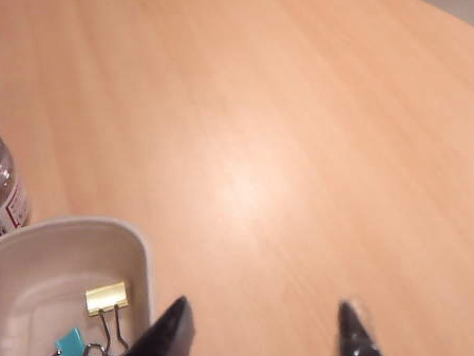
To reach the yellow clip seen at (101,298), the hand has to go left.
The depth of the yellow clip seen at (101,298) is 33.0 cm.
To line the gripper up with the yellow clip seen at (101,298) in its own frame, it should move 13.4 cm to the left and 19.3 cm down.
